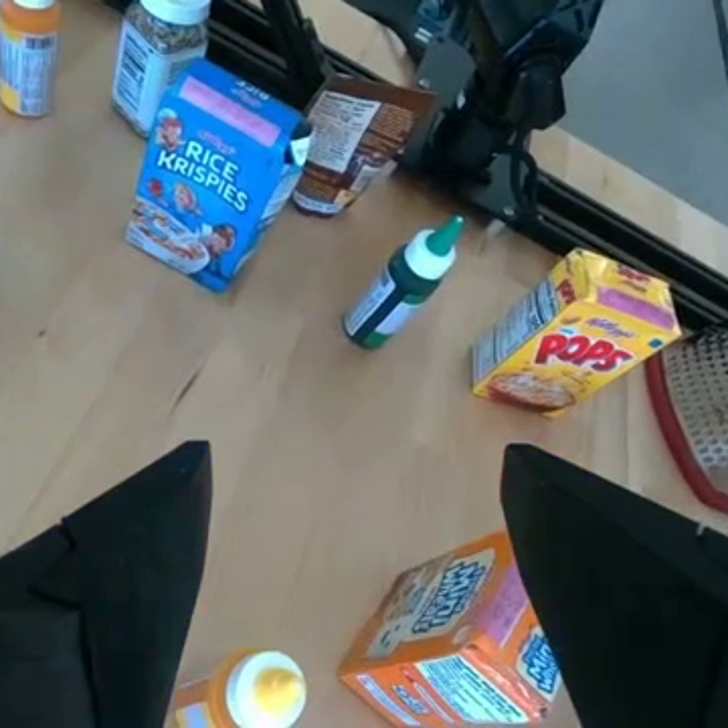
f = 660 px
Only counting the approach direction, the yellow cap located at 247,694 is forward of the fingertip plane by 81 millimeters.
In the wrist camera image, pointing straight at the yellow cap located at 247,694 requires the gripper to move down.
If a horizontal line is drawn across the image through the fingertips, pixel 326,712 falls below it.
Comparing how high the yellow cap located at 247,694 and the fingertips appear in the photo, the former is lower.
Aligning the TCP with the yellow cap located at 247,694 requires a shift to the left.
